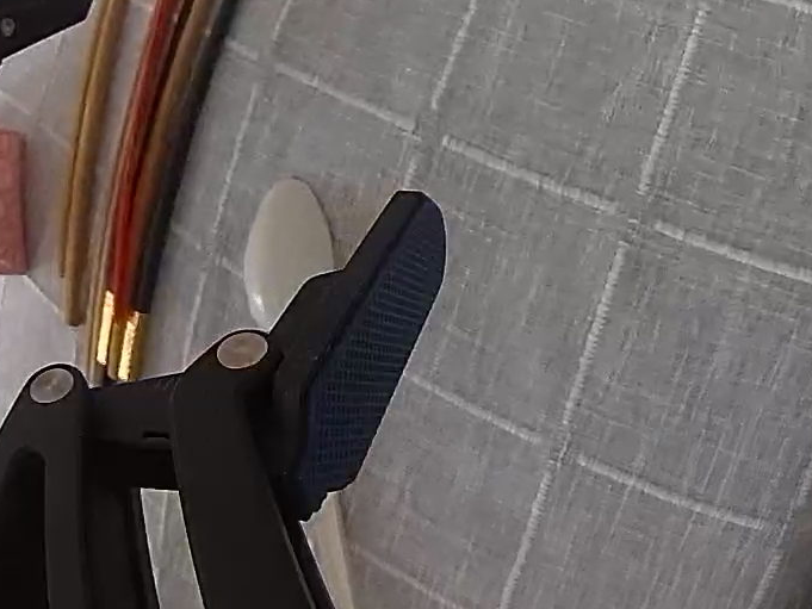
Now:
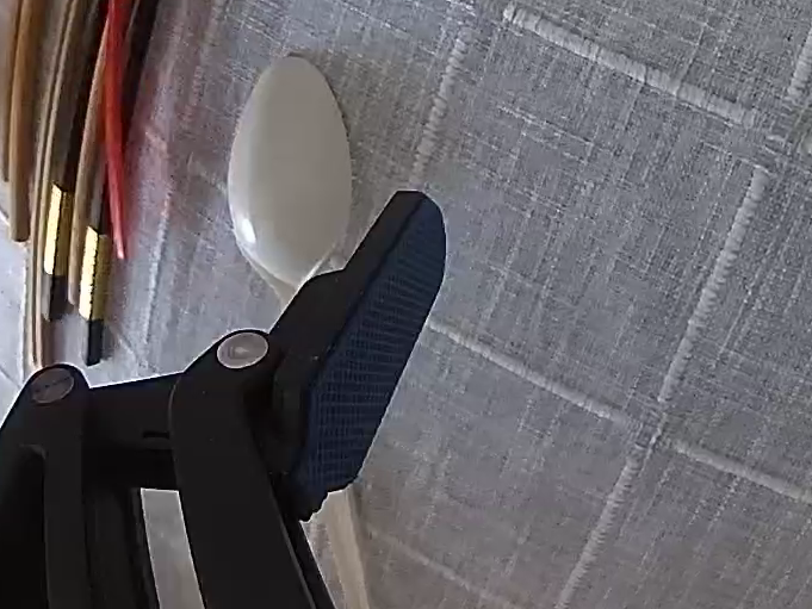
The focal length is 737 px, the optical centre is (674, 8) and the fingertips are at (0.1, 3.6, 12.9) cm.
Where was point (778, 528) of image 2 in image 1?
[665, 530]
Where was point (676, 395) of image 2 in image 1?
[576, 418]
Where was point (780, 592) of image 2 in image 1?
[676, 590]
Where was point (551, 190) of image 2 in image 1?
[479, 265]
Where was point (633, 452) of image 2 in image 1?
[548, 466]
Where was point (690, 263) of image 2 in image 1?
[578, 316]
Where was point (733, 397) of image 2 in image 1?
[618, 419]
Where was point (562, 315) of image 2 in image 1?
[490, 359]
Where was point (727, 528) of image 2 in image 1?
[626, 531]
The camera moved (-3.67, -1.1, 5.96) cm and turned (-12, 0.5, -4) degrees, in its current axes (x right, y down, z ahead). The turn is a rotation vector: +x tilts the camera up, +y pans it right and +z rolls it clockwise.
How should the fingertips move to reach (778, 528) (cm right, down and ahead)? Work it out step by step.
Same point in image 1: (665, 530)
Lens distortion: large, but it mostly cancels out here
Without the rotation = (665, 530) rotated by (12, -0.5, 4) degrees = (633, 324)
Parallax in y = 324 − 528 = -204 px
Pixels from centre = 324 − 8 = 316 px
Depth = (focal length × move down − pixels from centre × move ahead) ÷ parallax = (737 × (-1.1) − 316 × 5.96) ÷ (-204) = (-810.7 − 1883.36) ÷ (-204) = -2694.06 ÷ (-204) = 13.2 cm
Right of the camera ≈ 2.3 cm
Down from the camera ≈ 11.5 cm
Offset = (right, down, depth) − fingertips = (2.3, 11.5, 13.2) − (0.1, 3.6, 12.9) = (2.2, 7.9, 0.3) cm
Between the fingers? no
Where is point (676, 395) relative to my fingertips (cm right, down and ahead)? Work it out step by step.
Same point in image 1: (576, 418)
Lens distortion: too large to triangulate
Depth by eye ≈ 14.4 cm
Right of the camera ≈ 0.0 cm
Down from the camera ≈ 8.4 cm
Offset = (right, down, depth) − fingertips = (0.0, 8.4, 14.4) − (0.1, 3.6, 12.9) = (-0.1, 4.8, 1.5) cm
Between the fingers? no
